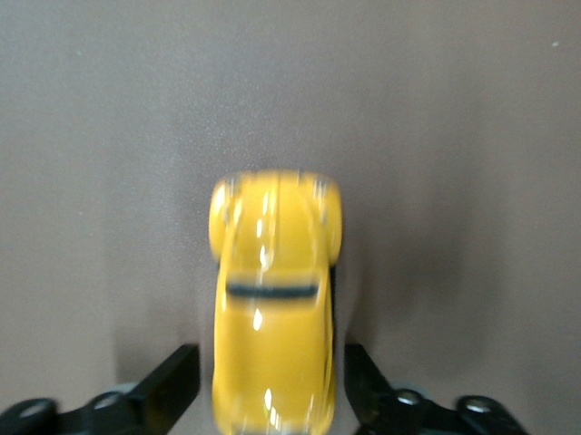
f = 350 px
> How far is the spot at pixel (218, 251) from me, looking through this camera? (Unit: cm)
About 12.2 centimeters.
> How much distance separates the camera from the spot at pixel (162, 29)? (Unit: cm)
Depth: 13.7 centimeters.
> i need the depth for the spot at pixel (480, 85)
(Unit: cm)
Roughly 13.8 centimeters.
